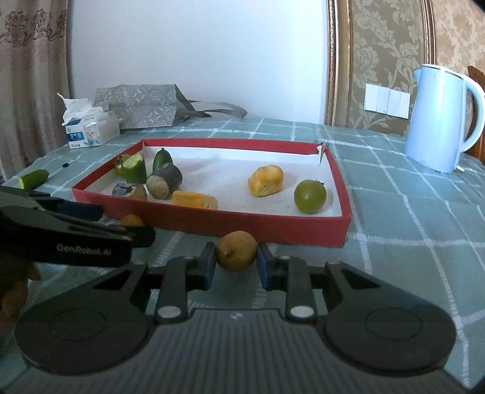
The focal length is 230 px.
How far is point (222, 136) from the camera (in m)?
0.495
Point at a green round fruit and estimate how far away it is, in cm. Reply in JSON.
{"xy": [310, 193], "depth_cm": 22.3}
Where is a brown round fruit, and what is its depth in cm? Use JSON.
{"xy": [236, 249], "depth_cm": 13.6}
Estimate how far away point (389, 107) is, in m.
0.581
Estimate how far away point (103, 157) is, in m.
0.415
